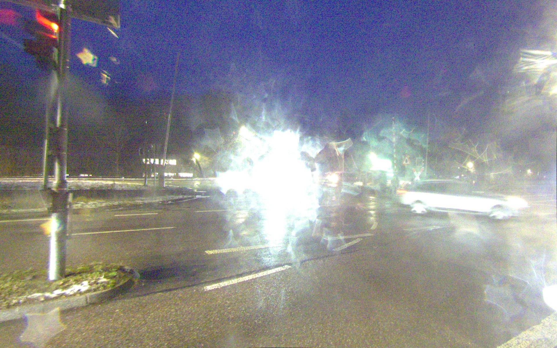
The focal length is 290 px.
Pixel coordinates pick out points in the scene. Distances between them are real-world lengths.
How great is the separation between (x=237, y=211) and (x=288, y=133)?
46.6 metres

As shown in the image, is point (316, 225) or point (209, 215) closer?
point (316, 225)

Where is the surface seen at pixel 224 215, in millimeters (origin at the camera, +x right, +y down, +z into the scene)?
(-2019, 1369, 10347)

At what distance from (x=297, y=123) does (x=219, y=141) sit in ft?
61.0

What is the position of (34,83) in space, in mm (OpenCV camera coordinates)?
(-2775, -1005, 3223)

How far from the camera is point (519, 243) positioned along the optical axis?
6577 mm

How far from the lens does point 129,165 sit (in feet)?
150

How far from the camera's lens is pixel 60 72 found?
11.7ft

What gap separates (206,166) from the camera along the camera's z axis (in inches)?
2532

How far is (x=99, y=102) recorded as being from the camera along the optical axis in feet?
138

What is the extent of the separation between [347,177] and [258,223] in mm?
49135

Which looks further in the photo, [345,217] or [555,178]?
[555,178]

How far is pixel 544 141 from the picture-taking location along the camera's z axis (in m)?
15.2

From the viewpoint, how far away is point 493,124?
3548 cm

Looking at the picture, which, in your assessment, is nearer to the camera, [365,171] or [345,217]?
[345,217]

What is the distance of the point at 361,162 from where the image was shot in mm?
44485

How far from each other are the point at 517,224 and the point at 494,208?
5.17 ft

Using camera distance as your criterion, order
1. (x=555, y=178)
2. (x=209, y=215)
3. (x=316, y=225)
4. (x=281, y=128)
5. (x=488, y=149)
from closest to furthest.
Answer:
(x=316, y=225), (x=209, y=215), (x=555, y=178), (x=488, y=149), (x=281, y=128)

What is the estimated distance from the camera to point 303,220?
938cm

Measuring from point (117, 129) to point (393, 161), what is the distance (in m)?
40.6

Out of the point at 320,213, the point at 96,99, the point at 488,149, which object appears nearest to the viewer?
the point at 320,213

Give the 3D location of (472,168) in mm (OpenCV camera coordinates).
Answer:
(20442, -727, 30499)

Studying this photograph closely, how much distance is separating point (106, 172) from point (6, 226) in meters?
41.3
